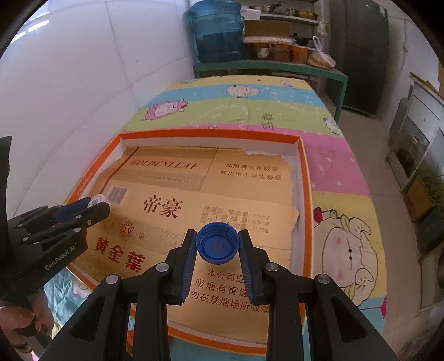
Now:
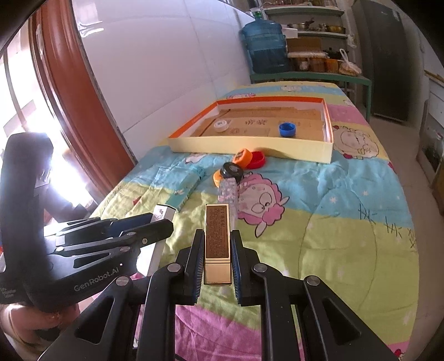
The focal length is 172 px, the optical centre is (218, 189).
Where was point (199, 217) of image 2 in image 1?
out of view
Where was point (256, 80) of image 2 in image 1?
[201, 71]
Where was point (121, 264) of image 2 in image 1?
on the gripper
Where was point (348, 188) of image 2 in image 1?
out of view
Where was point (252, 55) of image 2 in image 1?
[199, 41]
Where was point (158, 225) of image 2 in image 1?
moved
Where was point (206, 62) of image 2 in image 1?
[123, 61]
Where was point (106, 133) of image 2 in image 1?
out of view
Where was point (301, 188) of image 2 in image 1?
out of view
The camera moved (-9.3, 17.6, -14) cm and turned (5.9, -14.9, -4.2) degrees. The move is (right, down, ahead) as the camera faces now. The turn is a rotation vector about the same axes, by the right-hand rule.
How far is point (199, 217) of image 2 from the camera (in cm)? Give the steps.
Match in image 1: out of view, so can't triangulate
Depth ≈ 19.9 cm
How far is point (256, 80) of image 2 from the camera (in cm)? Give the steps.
Match in image 1: (201, 71)
Lens distortion: too large to triangulate
Depth ≈ 93.3 cm
